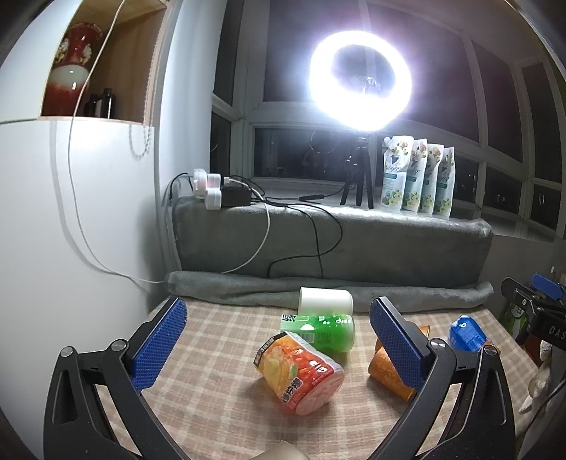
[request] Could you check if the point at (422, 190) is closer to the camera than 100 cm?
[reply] Yes
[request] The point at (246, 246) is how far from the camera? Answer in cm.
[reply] 45 cm
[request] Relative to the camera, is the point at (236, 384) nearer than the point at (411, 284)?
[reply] Yes
